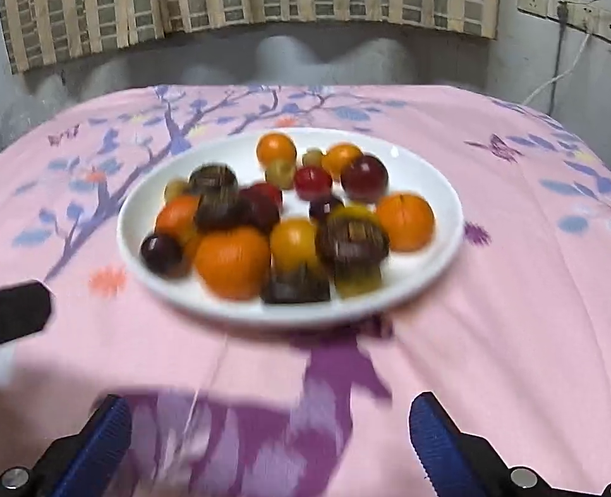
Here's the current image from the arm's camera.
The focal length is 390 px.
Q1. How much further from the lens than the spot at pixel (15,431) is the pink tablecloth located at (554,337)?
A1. ~4.7cm.

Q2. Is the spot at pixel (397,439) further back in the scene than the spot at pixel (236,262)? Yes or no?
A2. No.

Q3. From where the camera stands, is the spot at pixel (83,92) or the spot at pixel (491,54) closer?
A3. The spot at pixel (491,54).

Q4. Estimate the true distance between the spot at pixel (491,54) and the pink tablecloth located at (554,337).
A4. ~92.9cm.

